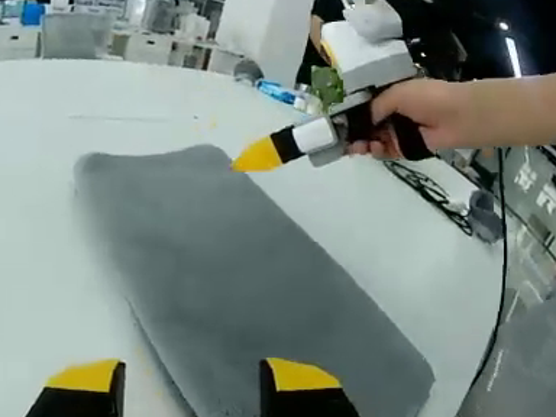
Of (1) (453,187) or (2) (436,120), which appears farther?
(1) (453,187)

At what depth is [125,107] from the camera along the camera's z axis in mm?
482

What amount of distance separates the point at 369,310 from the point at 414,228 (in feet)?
0.97

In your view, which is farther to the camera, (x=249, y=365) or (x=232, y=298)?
(x=232, y=298)

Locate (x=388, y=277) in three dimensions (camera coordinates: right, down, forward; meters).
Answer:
(0.133, 0.076, 0.337)

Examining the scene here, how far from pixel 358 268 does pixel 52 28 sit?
2480 mm

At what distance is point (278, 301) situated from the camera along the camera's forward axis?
9.23 inches

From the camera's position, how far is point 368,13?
0.653ft

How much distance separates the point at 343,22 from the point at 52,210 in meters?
0.30

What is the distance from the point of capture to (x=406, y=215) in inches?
21.45

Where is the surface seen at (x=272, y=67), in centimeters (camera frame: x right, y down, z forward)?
(0.9, -154.9, 315.1)

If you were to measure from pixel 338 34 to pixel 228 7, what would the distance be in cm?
406.8

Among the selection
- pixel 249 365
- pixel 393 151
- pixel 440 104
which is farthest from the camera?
pixel 393 151

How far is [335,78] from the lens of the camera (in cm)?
83.0

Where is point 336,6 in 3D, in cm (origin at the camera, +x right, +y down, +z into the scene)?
(41.2, -115.4, 148.7)

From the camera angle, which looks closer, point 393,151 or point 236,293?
point 236,293

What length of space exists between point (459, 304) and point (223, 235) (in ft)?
1.11

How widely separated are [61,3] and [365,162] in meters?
3.37

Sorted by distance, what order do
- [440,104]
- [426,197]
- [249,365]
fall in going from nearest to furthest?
[249,365] → [440,104] → [426,197]

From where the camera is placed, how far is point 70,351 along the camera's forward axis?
131 mm

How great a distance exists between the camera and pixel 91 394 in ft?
0.21

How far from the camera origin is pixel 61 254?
18.4cm

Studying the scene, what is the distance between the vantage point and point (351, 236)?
38.0 centimetres
